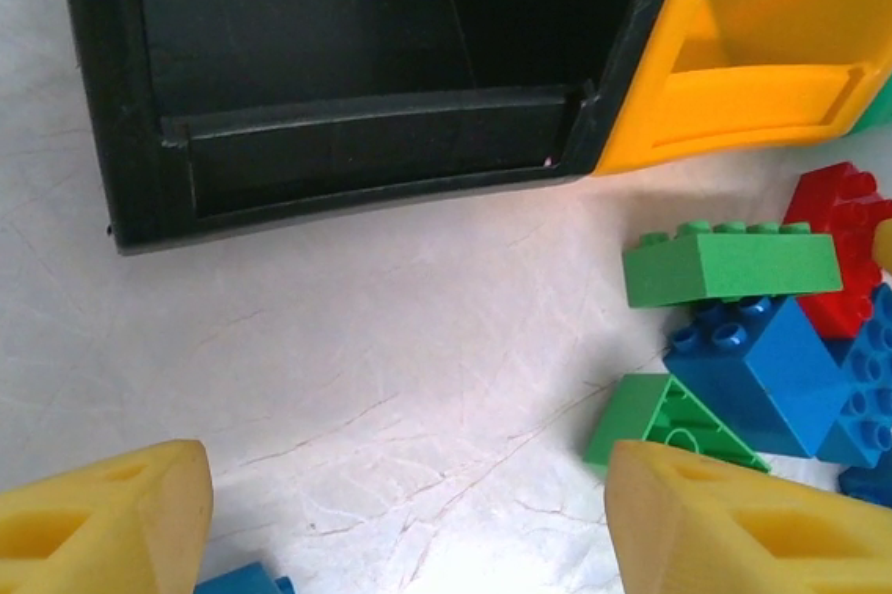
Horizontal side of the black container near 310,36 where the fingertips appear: right
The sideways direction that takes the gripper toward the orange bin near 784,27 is right.
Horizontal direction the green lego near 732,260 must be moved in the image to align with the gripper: left.
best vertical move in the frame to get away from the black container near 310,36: down
